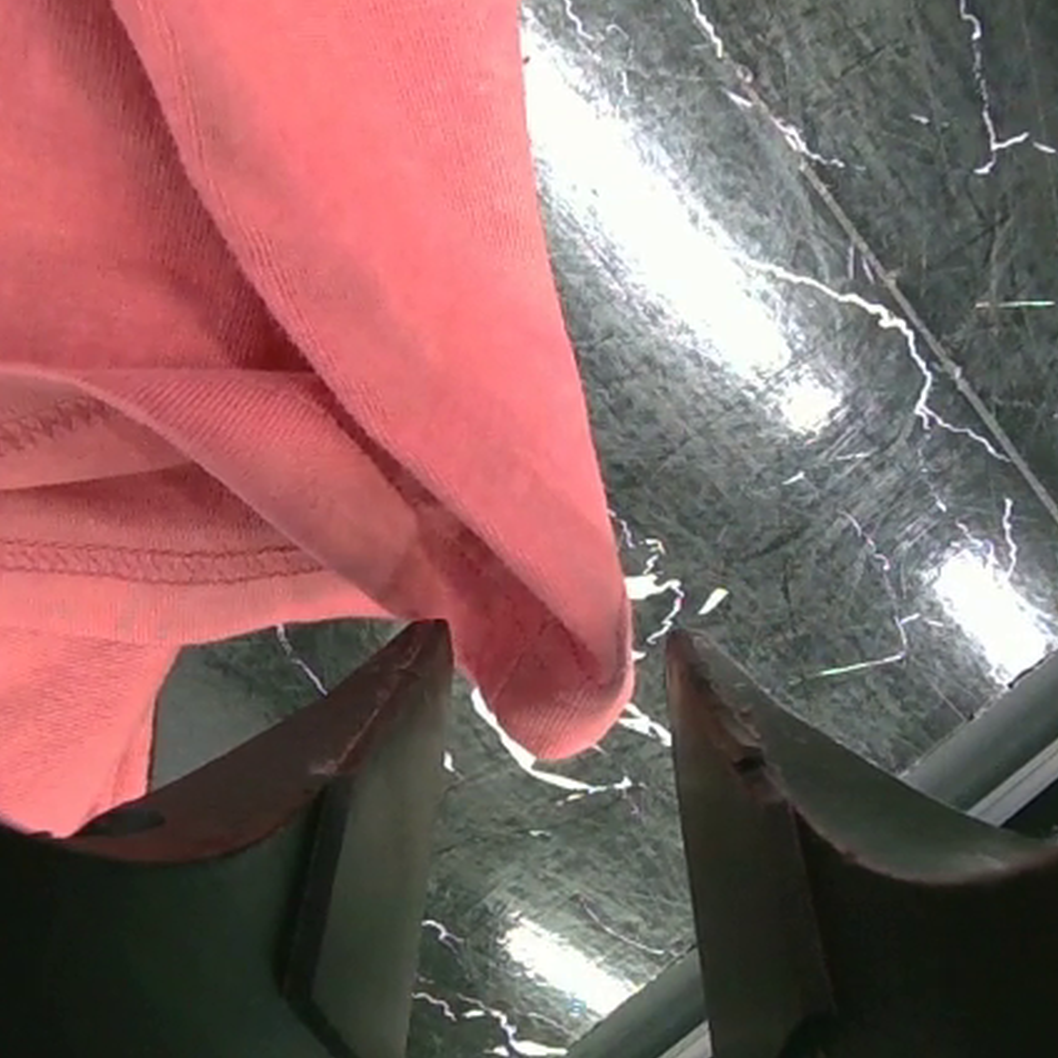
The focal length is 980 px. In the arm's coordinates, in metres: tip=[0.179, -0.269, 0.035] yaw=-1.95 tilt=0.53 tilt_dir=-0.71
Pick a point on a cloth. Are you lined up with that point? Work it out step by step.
Cloth: pixel (170, 345)
Spot straight below the gripper: (557, 654)
Gap right in the image: about -0.054 m
Gap up in the image: about 0.045 m
Image right, in the arm's axes = (cos(yaw), sin(yaw)) = (cos(-1.95), sin(-1.95)) = (-0.370, -0.929)
Image up, in the arm's axes = (-sin(yaw), cos(yaw)) = (0.929, -0.370)
Move = gap right * image right + gap up * image up = -0.054 * (-0.370, -0.929) + 0.045 * (0.929, -0.370) = (0.062, 0.034) m
New position = tip + move = (0.179, -0.269) + (0.062, 0.034) = (0.241, -0.235) m
Length of the move = sqrt(0.062^2 + 0.034^2) = 0.071 m
Lined up (within 0.02 m)? 0.071 >= 0.02, so no
